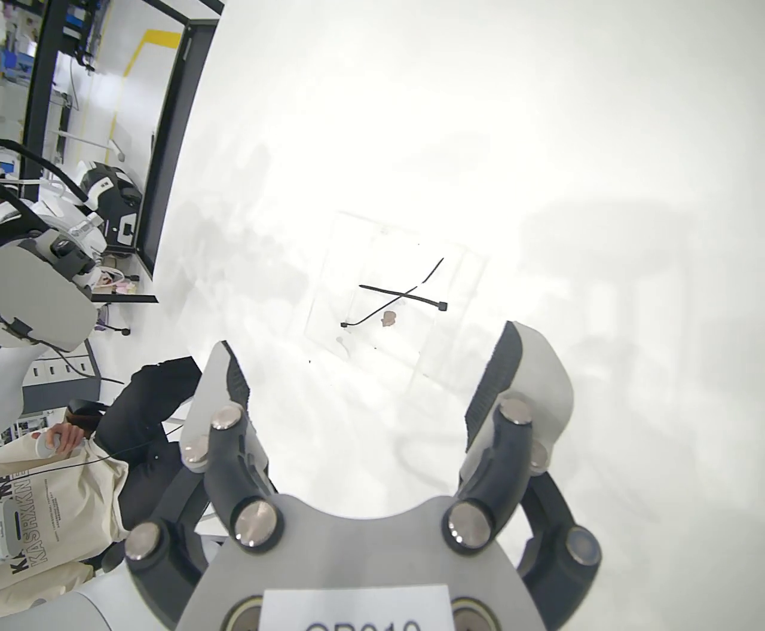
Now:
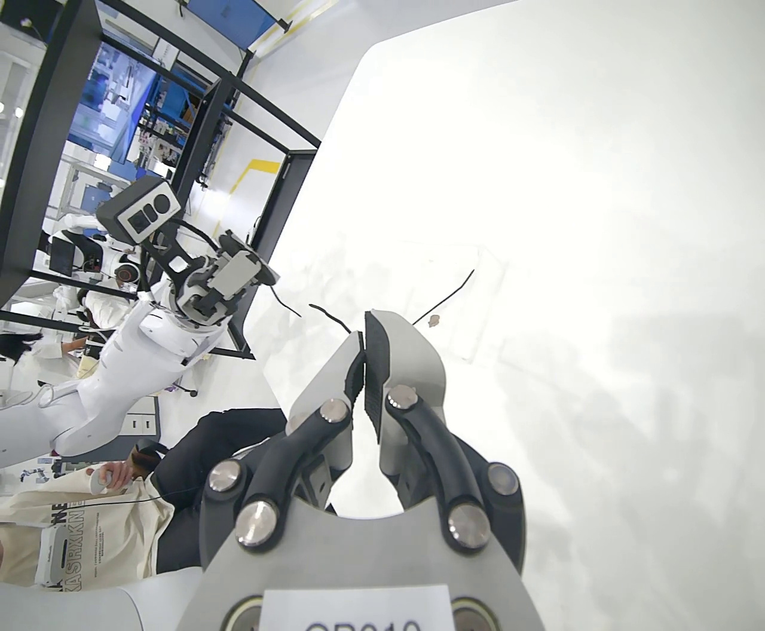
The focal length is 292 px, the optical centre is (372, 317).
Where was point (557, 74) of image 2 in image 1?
out of view
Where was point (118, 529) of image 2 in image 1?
[72, 492]
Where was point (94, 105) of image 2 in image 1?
out of view
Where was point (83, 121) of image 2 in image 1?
out of view
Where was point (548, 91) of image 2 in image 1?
out of view
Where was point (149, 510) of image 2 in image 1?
[101, 470]
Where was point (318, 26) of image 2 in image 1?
out of view
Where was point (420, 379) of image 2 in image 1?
moved
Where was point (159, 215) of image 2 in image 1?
out of view
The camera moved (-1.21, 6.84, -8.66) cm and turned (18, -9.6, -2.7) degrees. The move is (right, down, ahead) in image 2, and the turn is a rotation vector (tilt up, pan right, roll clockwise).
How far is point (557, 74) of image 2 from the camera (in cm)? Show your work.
In image 1: out of view, so can't triangulate
Depth by eye ≈ 25.1 cm
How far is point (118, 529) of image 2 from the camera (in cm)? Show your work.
In image 1: (72, 492)
Lens distortion: too large to triangulate
Depth by eye ≈ 77.9 cm
